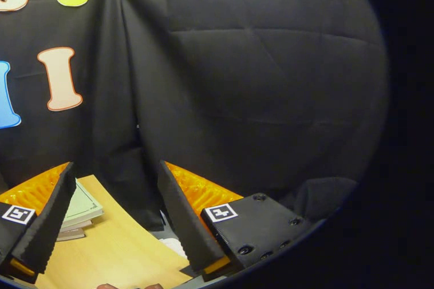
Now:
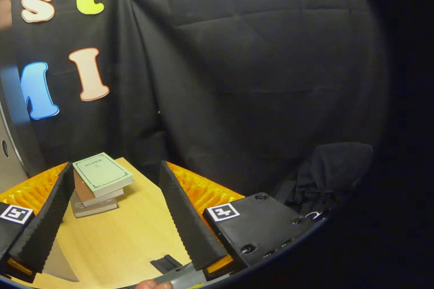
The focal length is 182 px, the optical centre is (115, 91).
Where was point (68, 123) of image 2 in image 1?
[31, 135]
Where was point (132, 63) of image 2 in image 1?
[112, 69]
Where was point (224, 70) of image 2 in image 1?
[222, 91]
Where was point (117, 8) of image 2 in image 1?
[103, 3]
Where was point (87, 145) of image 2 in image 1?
[53, 159]
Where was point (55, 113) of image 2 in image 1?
[16, 123]
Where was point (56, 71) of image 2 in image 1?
[21, 73]
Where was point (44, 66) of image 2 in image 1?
[6, 66]
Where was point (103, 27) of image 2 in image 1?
[83, 23]
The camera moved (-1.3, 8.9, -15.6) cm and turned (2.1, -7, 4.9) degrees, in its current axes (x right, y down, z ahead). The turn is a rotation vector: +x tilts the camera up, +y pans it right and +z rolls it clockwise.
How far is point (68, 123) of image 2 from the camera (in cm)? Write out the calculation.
Same point in image 1: (31, 135)
Lens distortion: too large to triangulate
Depth ≈ 92.9 cm
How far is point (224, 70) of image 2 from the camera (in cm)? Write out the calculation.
Same point in image 1: (222, 91)
Lens distortion: too large to triangulate
Depth ≈ 71.2 cm
